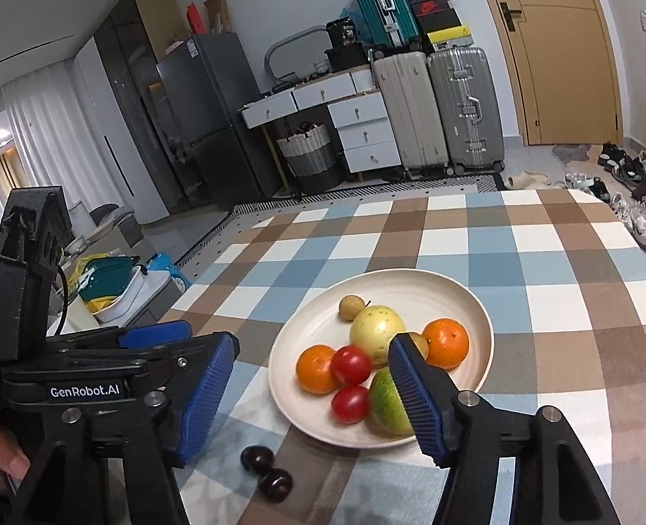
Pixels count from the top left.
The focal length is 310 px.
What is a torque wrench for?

It tightens bolts or nuts to a set amount of turning force.

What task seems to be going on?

Gathering fruit onto a plate

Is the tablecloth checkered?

Yes, it is.

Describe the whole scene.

A black gripper with blue ribbed pads reaches over a table with a checked cloth, where a round plate holds colourful fruit and two small dark items lie beside it. Behind the table are suitcases, a white desk with drawers, a dark fridge and a wooden door with shoes nearby.

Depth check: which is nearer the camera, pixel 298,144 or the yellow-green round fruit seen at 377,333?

the yellow-green round fruit seen at 377,333

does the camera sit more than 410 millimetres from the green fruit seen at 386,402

no

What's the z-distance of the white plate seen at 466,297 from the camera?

259 millimetres

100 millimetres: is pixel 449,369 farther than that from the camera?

yes

